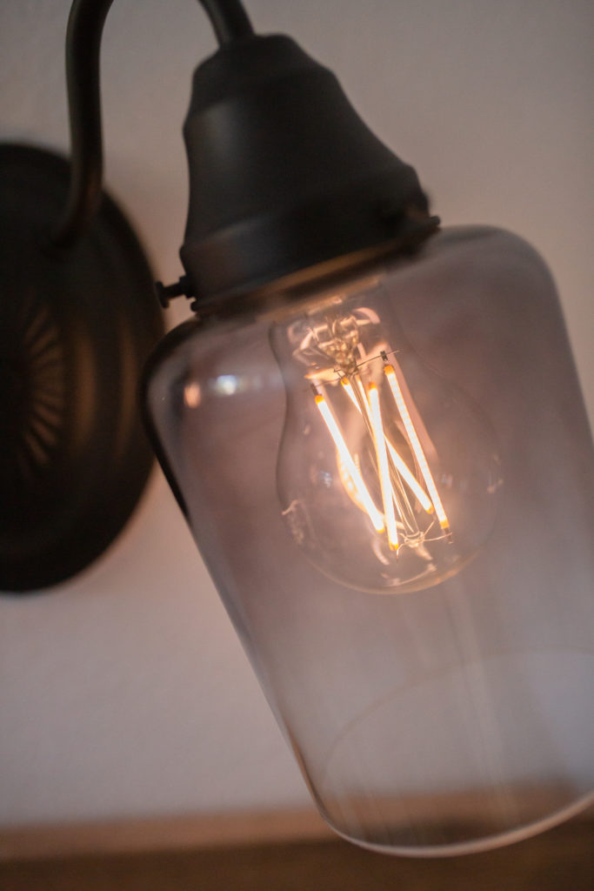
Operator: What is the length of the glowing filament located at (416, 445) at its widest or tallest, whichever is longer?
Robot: roughly 4.6 centimetres
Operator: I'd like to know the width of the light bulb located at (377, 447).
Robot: roughly 5.7 centimetres
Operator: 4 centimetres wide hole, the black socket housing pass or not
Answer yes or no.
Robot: no
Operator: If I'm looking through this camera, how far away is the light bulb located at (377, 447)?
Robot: roughly 30.7 centimetres
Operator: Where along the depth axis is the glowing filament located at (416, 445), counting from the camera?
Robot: roughly 30.5 centimetres
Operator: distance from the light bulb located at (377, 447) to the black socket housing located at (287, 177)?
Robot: roughly 7.6 centimetres
